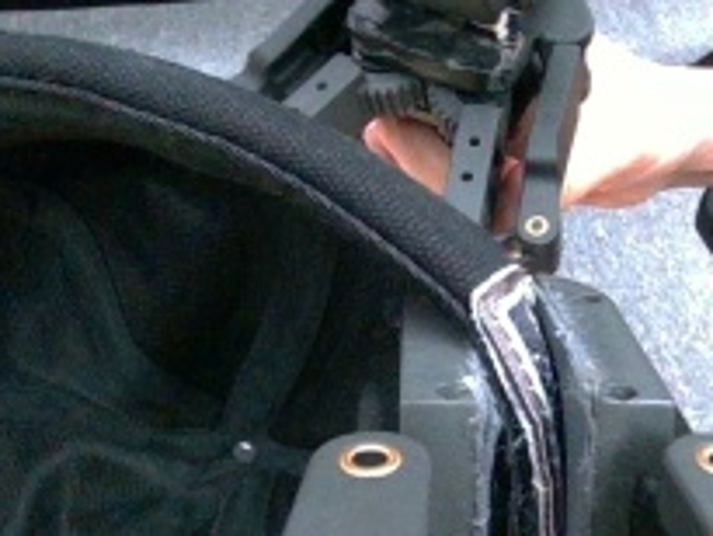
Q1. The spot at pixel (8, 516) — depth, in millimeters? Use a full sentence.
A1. In this image, the depth of the spot at pixel (8, 516) is roughly 201 mm.

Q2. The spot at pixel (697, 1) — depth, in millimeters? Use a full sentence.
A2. In this image, the depth of the spot at pixel (697, 1) is roughly 1618 mm.

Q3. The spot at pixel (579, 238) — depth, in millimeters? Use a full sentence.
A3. In this image, the depth of the spot at pixel (579, 238) is roughly 1224 mm.

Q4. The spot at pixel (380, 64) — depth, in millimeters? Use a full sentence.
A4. In this image, the depth of the spot at pixel (380, 64) is roughly 210 mm.

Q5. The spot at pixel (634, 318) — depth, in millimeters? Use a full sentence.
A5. In this image, the depth of the spot at pixel (634, 318) is roughly 1129 mm.

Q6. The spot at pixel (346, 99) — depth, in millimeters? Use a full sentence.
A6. In this image, the depth of the spot at pixel (346, 99) is roughly 212 mm.

